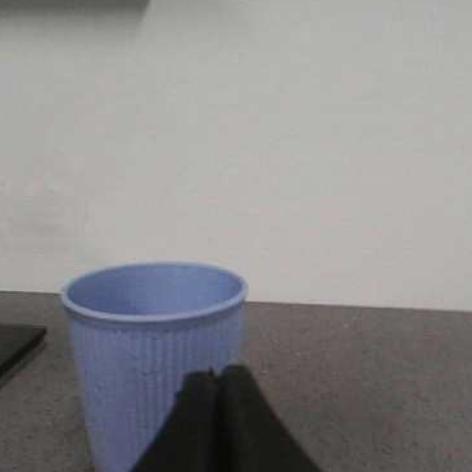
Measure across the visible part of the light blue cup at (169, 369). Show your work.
Physical span ~ 6.8 cm
Endpoints: (80, 387), (237, 357)
Span in pixels = sqrt((237 - 80)**2 + (387 - 357)**2) = 160 px
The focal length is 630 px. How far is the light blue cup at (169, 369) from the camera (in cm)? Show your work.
Distance = focal length * physical span / span in pixels = 630 * 6.8 / 160 = 26.8 cm
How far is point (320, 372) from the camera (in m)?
0.438
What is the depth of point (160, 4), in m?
0.539
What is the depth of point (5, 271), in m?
0.615
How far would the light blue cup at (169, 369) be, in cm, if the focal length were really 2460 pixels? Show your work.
Distance = focal length * physical span / span in pixels = 2460 * 6.8 / 160 = 104.5 cm
